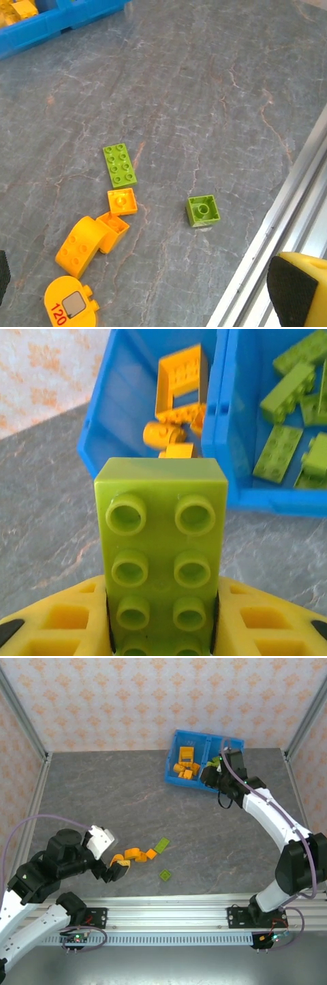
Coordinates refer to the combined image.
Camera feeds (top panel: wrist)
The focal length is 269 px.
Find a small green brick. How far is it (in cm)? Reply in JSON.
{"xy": [203, 211], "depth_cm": 32.9}
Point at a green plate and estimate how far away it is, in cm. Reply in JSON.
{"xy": [119, 165], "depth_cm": 36.1}
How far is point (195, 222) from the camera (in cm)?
31.2
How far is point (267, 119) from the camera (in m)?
0.421
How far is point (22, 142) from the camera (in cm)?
38.7
